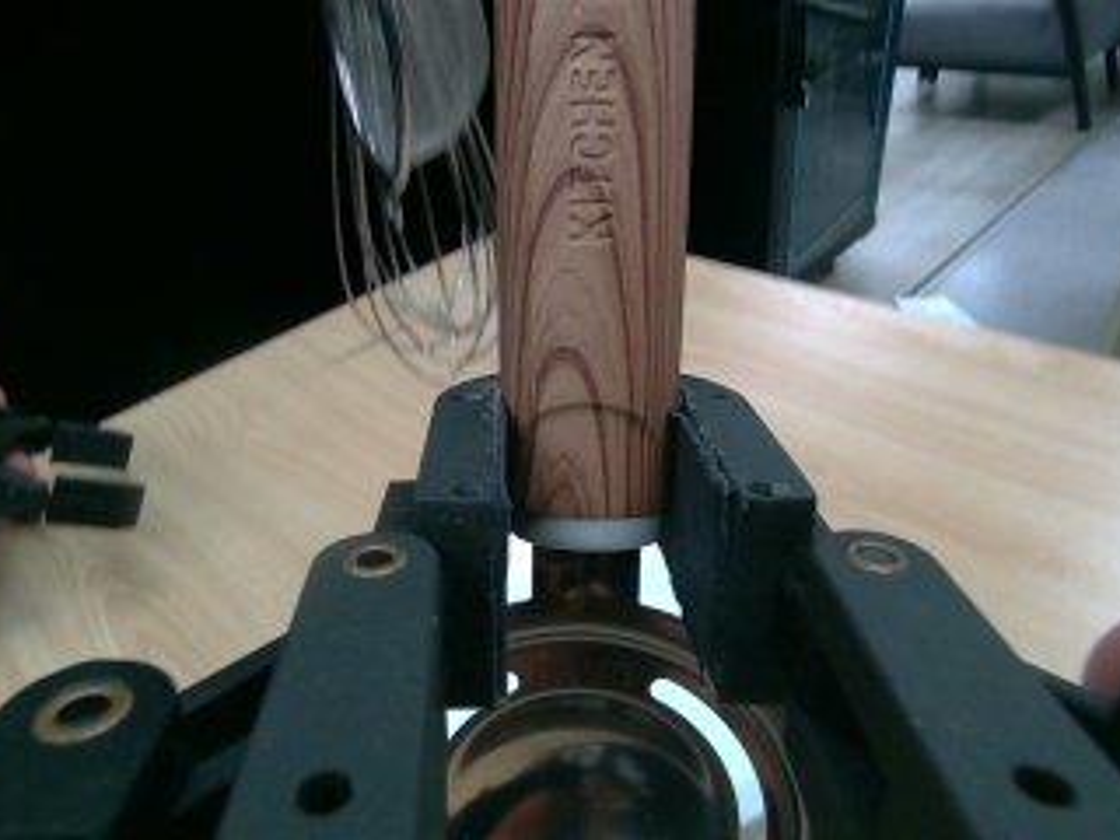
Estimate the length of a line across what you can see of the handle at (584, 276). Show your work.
True span ≈ 2.4 cm
Edge pixels: (498, 276), (684, 276)
Apparent span = 684 − 498 = 186 px
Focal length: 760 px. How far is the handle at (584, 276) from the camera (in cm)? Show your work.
Distance from the camera = focal length × true span ÷ apparent span = 760 × 2.4 ÷ 186 = 9.8 cm
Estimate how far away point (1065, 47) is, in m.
2.457
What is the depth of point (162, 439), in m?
0.491
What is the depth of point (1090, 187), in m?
2.167
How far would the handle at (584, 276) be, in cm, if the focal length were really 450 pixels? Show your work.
Distance from the camera = focal length × true span ÷ apparent span = 450 × 2.4 ÷ 186 = 5.8 cm
